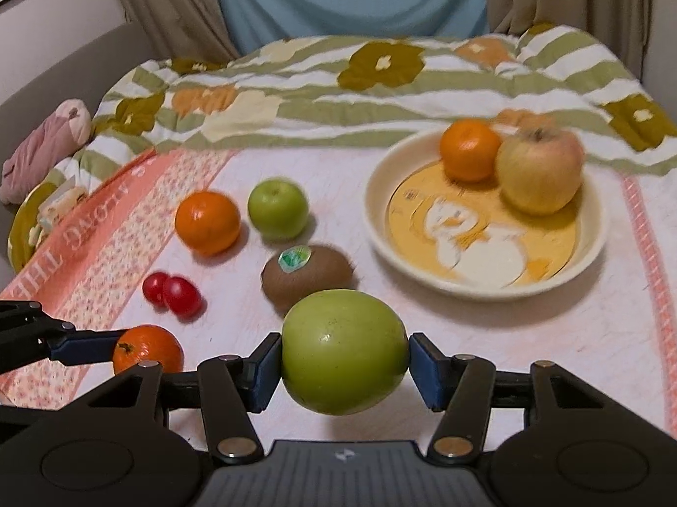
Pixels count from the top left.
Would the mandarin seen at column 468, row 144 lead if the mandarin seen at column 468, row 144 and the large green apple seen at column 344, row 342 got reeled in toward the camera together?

No.

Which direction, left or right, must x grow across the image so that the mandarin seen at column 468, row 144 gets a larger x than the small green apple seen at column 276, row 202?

Right.

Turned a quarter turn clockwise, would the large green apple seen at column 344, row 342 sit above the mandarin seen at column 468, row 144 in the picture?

Yes.

